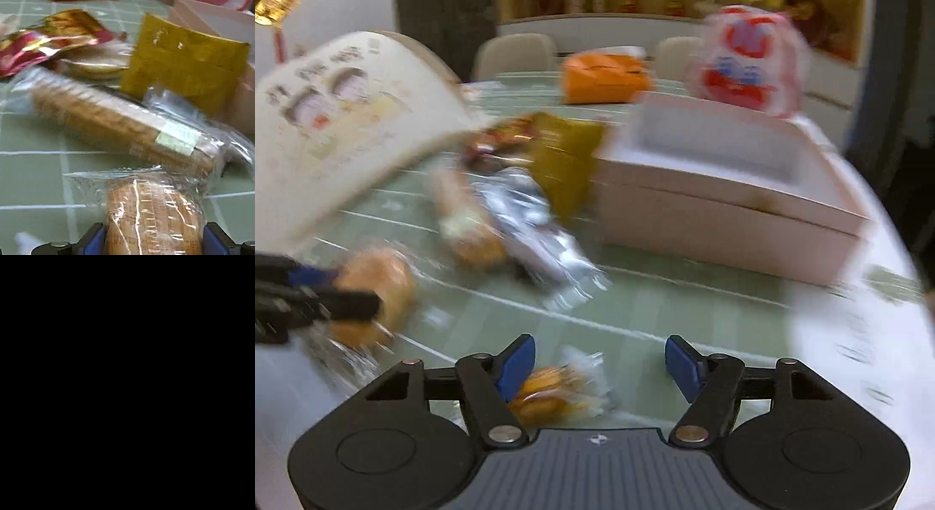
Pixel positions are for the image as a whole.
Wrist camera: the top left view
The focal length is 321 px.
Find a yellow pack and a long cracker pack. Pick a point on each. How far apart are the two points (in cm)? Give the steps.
Yellow pack: at (182, 62), depth ~ 26.3 cm
Long cracker pack: at (110, 122), depth ~ 22.1 cm
Difference in the image plane ~ 7.8 cm
Depth difference = 26.3 - 22.1 = 4.2 cm
Total distance = sqrt(difference in the image plane**2 + depth difference**2) = sqrt(7.8**2 + 4.2**2) = 8.9 cm
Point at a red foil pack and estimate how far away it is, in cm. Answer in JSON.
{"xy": [46, 41], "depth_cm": 29.9}
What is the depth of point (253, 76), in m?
0.262
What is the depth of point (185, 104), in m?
0.265
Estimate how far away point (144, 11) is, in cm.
52.5
